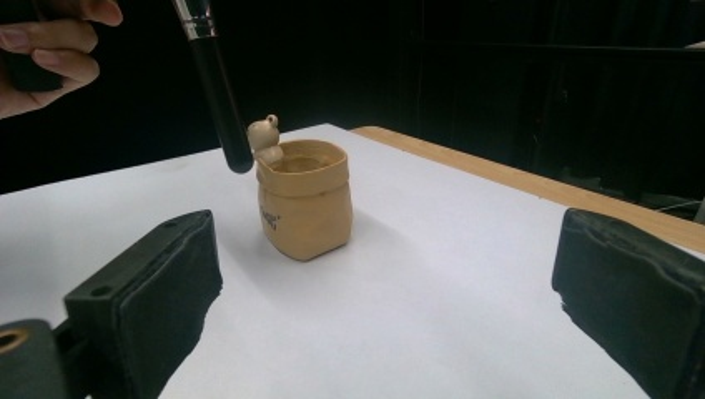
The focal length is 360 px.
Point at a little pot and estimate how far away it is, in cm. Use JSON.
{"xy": [303, 200], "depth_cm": 26.6}
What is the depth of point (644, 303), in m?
0.062
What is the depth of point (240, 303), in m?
0.248
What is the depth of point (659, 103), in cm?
156.7
